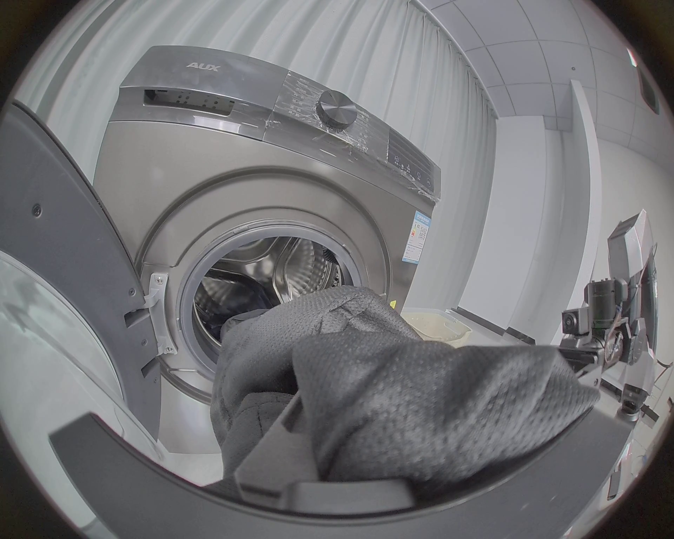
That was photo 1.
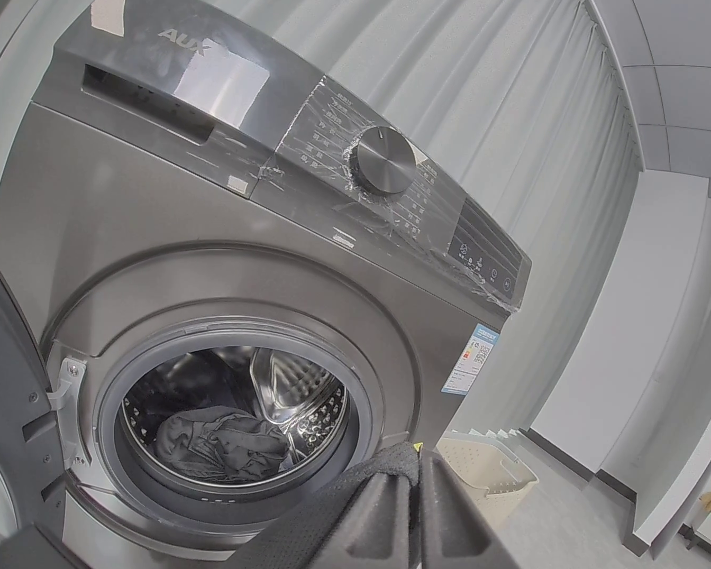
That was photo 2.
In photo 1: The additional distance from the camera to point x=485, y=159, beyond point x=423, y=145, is 55.7 cm.
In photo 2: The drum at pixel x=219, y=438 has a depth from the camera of 38.5 cm.
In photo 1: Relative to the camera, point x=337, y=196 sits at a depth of 26.2 cm.
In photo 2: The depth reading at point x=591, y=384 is 165.9 cm.
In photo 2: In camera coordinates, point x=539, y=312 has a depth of 141.9 cm.
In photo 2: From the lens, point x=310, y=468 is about 37.8 cm away.
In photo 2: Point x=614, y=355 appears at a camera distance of 158.9 cm.
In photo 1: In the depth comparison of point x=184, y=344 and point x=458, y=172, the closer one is point x=184, y=344.
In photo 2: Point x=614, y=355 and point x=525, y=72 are 219.7 cm apart.
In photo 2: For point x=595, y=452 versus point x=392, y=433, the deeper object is point x=595, y=452.
